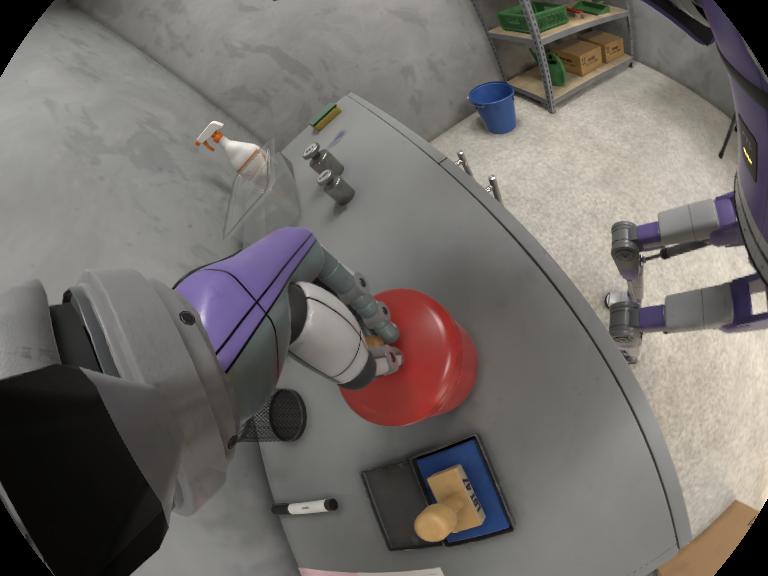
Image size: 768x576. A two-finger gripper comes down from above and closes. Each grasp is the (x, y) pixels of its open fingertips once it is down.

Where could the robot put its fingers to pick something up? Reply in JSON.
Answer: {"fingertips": [[324, 199], [347, 174]]}

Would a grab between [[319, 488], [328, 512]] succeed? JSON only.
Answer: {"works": false, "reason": "off_balance"}

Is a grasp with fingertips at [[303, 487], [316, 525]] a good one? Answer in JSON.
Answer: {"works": true}

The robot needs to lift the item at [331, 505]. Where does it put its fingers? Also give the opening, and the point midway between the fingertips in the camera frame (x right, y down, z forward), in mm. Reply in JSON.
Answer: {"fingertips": [[299, 495], [307, 518]], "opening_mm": 37, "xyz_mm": [-112, 304, 266]}

